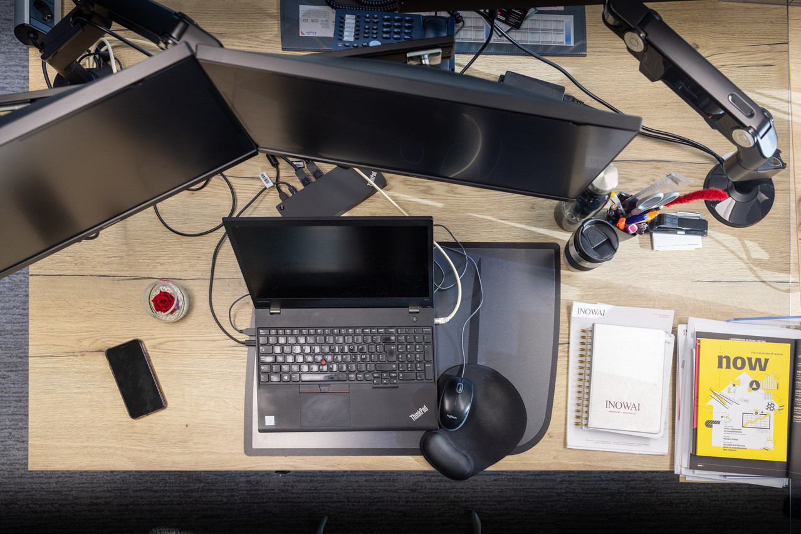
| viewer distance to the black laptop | 1099 mm. |
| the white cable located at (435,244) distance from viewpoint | 1160 mm. |
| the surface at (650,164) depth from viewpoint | 1188 mm. |
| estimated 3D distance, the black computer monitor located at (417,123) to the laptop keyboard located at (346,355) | 468 mm. |
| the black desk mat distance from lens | 1149 mm. |
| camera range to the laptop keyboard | 1095 mm. |
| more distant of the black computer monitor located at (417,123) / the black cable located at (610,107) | The black cable. |
